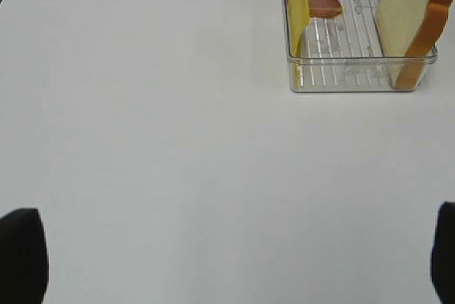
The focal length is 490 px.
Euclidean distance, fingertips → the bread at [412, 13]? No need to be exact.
15 in
